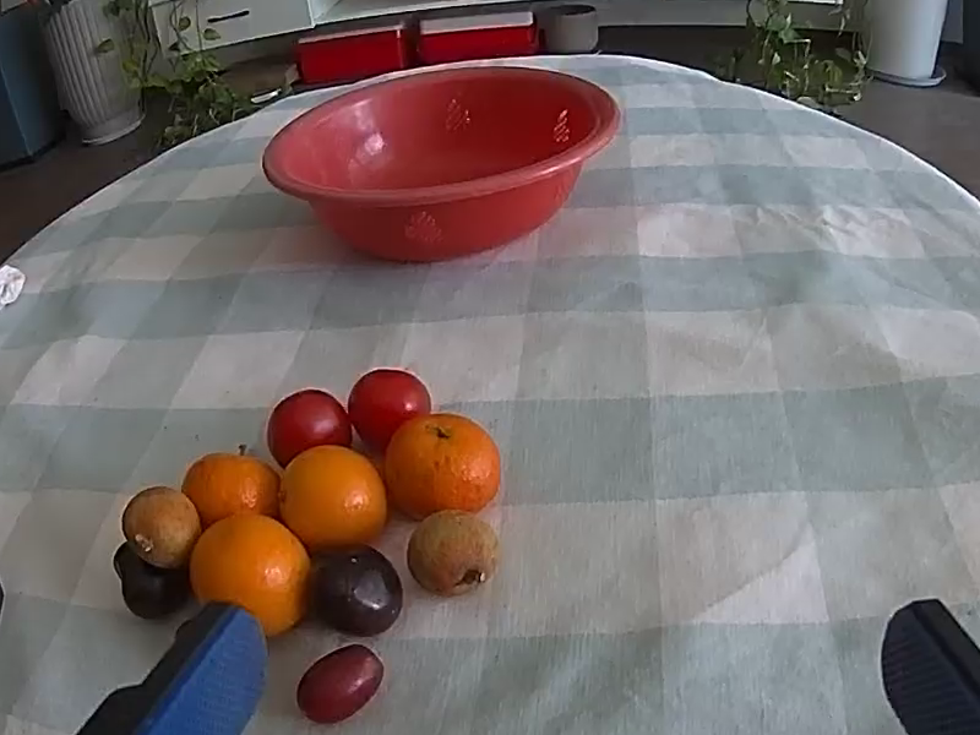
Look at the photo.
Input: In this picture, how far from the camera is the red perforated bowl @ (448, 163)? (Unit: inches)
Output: 18.3 inches.
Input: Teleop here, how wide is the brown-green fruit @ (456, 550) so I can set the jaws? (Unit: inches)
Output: 1.1 inches.
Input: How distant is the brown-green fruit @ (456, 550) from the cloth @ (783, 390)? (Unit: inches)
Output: 5.9 inches.
